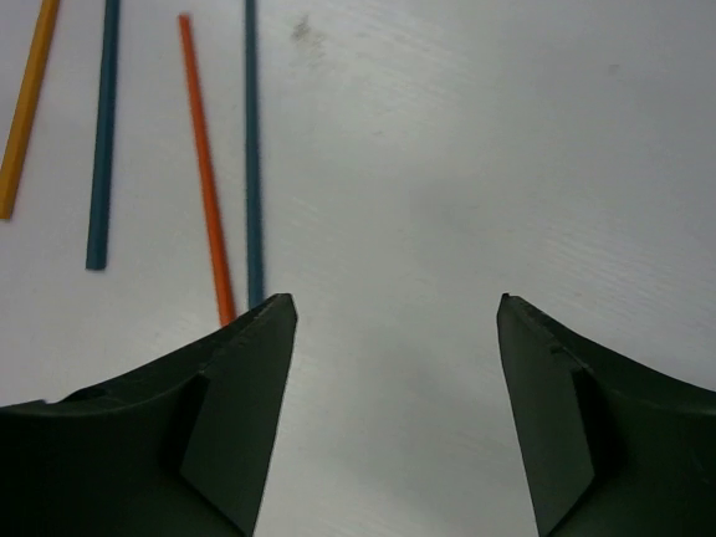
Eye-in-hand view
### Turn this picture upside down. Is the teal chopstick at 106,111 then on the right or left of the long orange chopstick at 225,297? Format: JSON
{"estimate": "right"}

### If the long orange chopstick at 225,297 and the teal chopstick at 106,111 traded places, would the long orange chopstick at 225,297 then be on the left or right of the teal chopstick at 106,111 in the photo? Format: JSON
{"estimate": "left"}

